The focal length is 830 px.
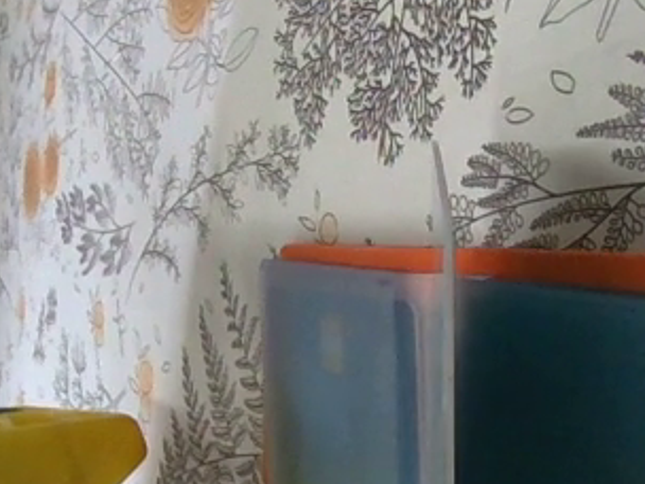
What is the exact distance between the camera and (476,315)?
112mm

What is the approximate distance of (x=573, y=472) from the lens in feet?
0.309

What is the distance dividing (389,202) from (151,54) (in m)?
0.152

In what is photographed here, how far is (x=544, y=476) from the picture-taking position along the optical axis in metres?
0.099

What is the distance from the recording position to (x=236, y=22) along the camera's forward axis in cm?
22.6

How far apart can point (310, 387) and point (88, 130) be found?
0.229m

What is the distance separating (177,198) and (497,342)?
169 mm

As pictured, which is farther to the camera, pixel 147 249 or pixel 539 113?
pixel 147 249

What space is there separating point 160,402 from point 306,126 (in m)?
0.119

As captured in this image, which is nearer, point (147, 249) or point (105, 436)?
point (105, 436)

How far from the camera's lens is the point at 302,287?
157 mm

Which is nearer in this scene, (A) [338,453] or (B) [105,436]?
(A) [338,453]

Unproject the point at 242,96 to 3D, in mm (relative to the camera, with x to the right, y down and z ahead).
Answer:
(-20, -38, 222)

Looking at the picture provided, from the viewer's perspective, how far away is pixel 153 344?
276mm

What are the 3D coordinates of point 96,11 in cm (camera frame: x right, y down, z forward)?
(-8.9, -9.2, 34.6)

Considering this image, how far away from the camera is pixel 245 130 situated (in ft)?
0.722

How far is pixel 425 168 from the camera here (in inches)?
5.96
